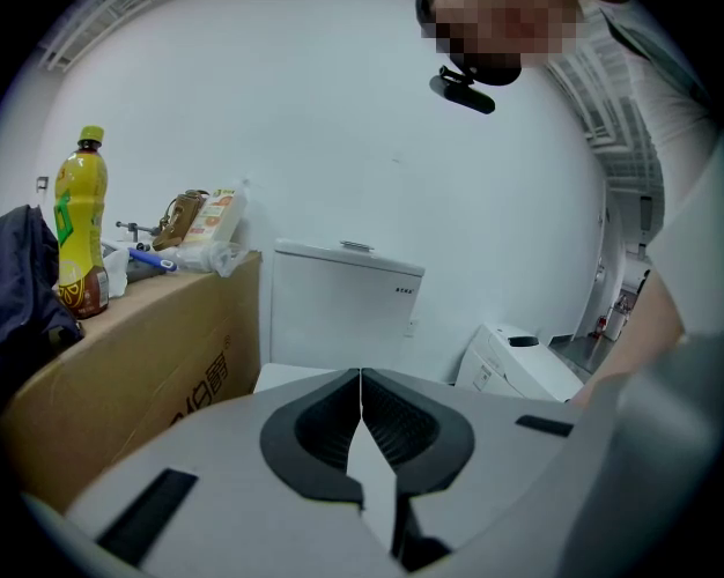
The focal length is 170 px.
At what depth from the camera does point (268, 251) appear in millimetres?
521

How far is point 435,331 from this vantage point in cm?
72.1

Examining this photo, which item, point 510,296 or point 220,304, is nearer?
point 220,304

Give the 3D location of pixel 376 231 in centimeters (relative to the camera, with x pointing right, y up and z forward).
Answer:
(4.8, 19.2, 56.6)

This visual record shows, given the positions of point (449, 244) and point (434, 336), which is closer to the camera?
point (449, 244)

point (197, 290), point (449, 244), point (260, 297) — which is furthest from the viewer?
point (449, 244)

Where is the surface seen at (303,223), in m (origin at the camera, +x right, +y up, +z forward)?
(-0.185, 0.207, 0.519)

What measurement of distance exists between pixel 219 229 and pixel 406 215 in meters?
0.555

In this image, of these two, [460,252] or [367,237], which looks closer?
[367,237]

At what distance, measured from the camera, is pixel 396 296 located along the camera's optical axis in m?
0.412

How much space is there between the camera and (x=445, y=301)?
68.8cm

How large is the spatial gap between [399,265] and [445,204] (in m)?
0.396

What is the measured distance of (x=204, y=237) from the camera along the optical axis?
12.04 inches

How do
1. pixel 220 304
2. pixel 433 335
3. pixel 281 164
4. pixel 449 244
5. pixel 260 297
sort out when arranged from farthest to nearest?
pixel 433 335 > pixel 449 244 > pixel 260 297 > pixel 281 164 > pixel 220 304

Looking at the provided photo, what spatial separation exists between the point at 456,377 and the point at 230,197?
1.225 metres

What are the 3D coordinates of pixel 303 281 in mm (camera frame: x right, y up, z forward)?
(-126, 16, 365)

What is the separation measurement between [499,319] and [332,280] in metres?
0.913

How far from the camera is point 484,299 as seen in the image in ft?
2.390

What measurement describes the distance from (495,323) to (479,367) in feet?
0.914

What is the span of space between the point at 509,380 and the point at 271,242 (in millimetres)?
983

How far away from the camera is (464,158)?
541mm

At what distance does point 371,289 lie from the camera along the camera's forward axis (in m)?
0.395

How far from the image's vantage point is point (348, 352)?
439 mm
